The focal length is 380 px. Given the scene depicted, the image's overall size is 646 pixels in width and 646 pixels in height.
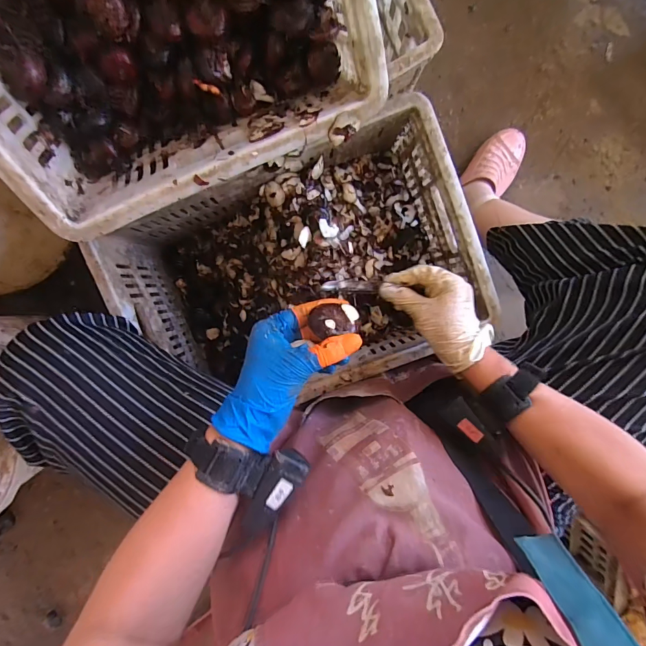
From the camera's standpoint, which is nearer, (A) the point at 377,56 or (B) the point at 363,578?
(B) the point at 363,578

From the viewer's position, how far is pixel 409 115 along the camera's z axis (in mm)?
491

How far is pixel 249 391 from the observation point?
0.322m

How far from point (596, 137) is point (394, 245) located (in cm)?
51.6

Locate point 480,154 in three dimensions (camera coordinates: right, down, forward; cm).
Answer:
(29.0, -30.9, 70.3)

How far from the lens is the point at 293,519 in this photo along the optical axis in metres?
0.342

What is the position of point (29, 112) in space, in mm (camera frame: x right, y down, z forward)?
(-293, -210, 383)

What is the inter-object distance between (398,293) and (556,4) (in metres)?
0.748

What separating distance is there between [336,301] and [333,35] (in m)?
0.265

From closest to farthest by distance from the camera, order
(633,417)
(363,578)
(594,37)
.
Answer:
1. (363,578)
2. (633,417)
3. (594,37)

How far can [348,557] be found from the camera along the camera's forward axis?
294mm

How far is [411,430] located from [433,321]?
0.379ft

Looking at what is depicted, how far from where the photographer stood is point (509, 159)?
0.708 metres

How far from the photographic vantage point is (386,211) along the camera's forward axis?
59.7 centimetres

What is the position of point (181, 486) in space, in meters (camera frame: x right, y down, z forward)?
(-0.115, 0.132, 0.310)

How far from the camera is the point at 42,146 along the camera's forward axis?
0.375 metres

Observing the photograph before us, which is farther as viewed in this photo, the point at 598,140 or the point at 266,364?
the point at 598,140

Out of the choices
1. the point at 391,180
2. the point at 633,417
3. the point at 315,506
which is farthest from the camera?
the point at 391,180

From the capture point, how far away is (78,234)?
37.5cm

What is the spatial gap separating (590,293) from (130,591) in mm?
518

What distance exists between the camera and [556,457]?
335mm

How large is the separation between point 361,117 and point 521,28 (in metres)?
0.613

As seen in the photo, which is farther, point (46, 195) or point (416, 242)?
point (416, 242)
